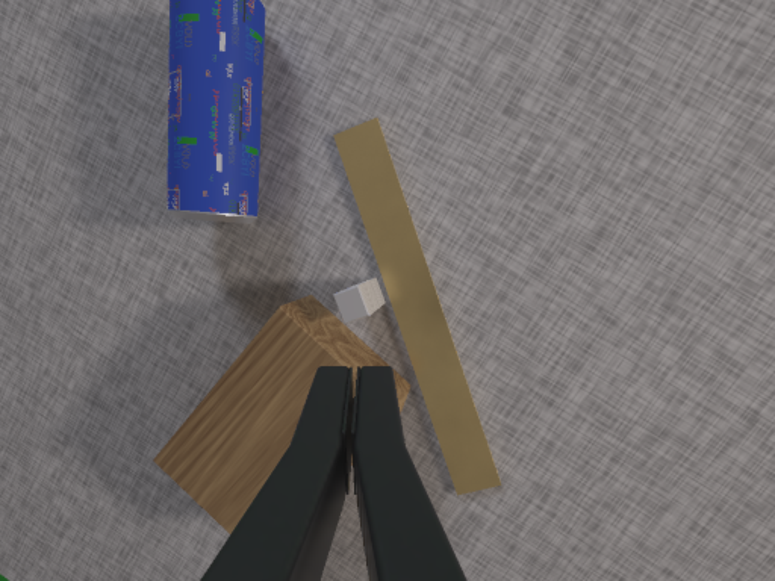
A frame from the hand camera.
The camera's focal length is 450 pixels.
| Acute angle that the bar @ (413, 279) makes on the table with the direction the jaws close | 71 degrees |
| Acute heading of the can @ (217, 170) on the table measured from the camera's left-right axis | 86 degrees |
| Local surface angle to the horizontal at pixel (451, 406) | 0 degrees |
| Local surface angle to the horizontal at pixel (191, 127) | 1 degree |
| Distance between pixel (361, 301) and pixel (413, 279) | 5.4 cm |
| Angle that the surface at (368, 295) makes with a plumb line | 1 degree |
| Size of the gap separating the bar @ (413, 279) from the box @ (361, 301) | 0.4 cm |
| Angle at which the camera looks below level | 78 degrees |
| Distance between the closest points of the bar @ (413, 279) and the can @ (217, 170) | 4.5 cm |
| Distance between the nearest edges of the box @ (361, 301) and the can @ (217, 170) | 7.3 cm |
